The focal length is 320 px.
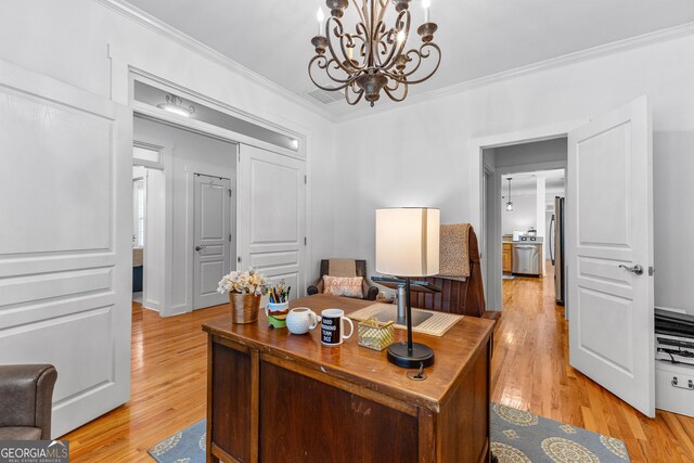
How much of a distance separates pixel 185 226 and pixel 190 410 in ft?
10.3

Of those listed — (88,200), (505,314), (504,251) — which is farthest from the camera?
(504,251)

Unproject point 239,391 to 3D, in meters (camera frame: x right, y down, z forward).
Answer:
(-0.47, 0.70, 1.38)

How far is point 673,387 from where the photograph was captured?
6.81ft

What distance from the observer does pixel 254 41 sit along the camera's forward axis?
2.52 meters

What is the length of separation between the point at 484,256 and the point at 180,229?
4121 millimetres

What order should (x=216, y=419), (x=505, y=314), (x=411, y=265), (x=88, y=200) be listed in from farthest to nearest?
(x=505, y=314) > (x=88, y=200) > (x=216, y=419) > (x=411, y=265)

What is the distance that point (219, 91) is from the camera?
2.77 m

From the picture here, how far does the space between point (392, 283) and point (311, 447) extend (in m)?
0.79

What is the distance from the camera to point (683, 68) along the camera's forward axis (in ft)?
7.64

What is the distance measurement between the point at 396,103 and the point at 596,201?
7.03 feet

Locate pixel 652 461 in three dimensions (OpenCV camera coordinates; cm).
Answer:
(160, 120, 165)

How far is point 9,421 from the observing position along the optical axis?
1.14 metres

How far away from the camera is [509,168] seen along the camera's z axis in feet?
14.0

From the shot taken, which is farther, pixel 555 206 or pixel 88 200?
pixel 555 206

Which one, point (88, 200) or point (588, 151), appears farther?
point (588, 151)

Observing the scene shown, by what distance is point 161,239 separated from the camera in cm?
446

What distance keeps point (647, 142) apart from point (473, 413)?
206cm

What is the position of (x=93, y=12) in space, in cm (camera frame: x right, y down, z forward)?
(-160, -138, 199)

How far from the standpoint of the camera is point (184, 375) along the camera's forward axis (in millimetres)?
2596

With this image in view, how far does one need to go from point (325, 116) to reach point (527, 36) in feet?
7.54

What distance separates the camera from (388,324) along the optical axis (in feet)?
4.09

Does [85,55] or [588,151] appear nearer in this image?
[85,55]
